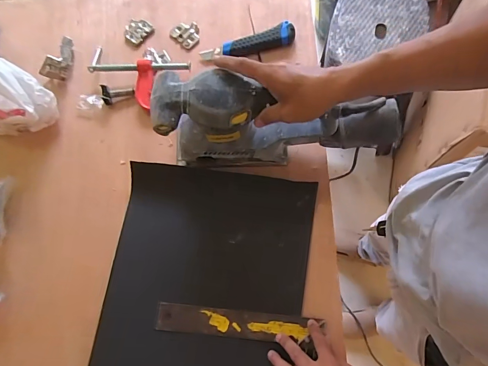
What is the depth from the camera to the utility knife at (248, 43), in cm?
61.0
